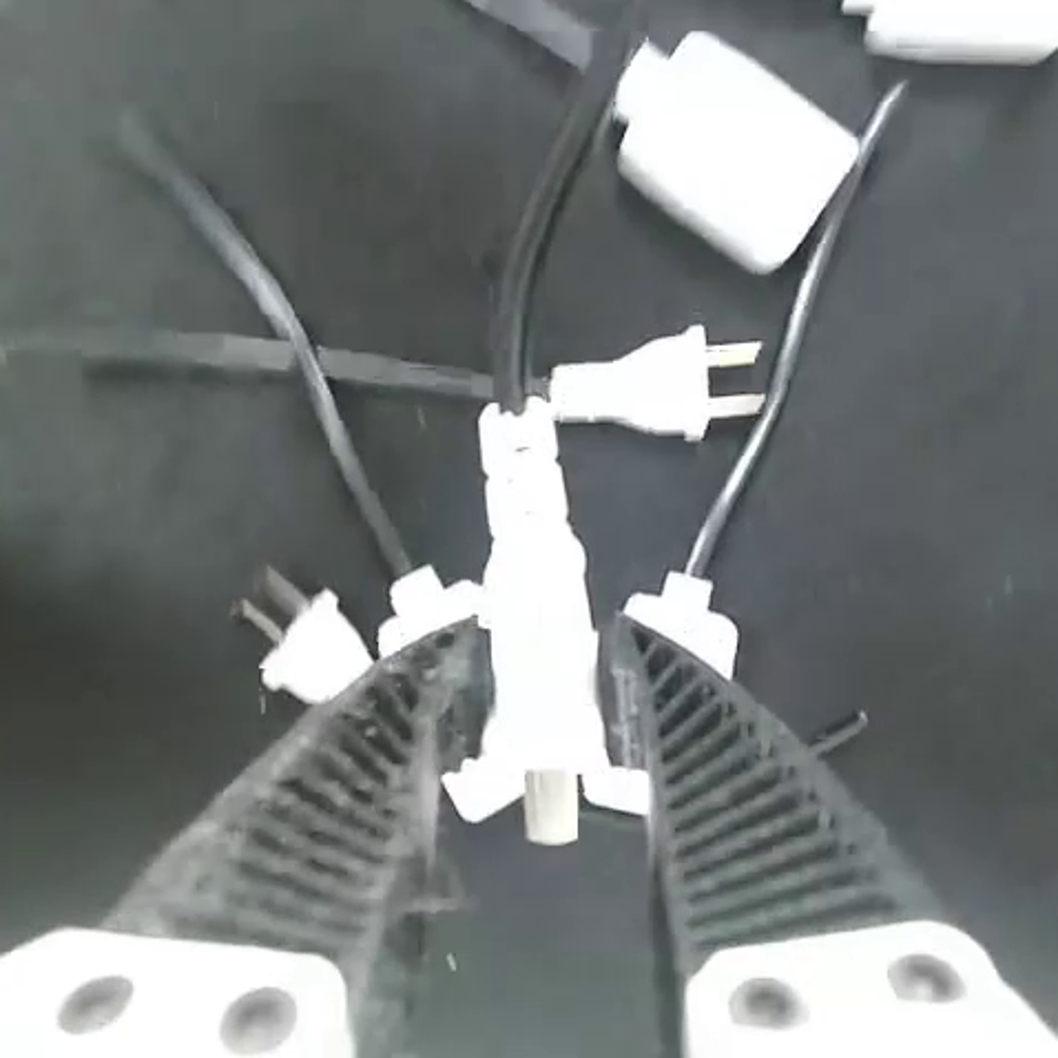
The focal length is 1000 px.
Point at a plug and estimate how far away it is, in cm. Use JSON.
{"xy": [654, 392], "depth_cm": 25.0}
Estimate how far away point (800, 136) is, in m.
0.242
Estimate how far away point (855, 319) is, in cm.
26.5
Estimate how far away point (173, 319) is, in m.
0.250
